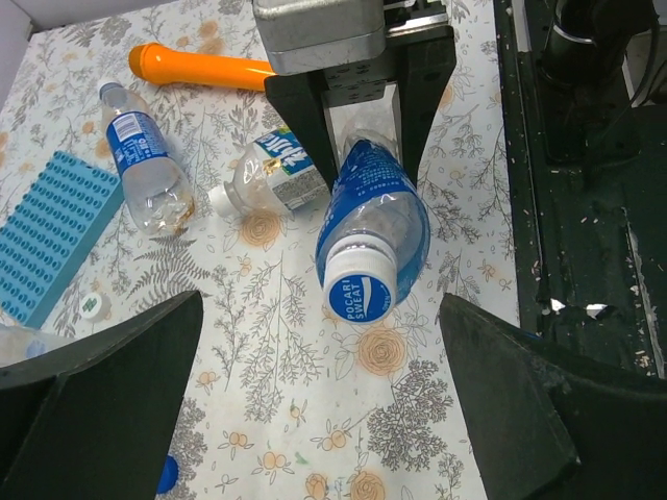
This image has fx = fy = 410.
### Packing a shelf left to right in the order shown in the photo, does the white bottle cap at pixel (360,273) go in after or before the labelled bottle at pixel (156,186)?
after

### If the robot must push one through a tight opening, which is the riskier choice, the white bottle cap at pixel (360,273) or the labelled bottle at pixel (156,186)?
the labelled bottle

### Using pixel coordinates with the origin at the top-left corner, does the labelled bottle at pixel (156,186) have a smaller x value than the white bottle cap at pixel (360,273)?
yes

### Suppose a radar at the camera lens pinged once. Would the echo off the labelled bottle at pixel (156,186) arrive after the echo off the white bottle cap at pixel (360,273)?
yes

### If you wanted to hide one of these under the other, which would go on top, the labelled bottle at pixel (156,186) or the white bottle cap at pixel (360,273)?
the labelled bottle

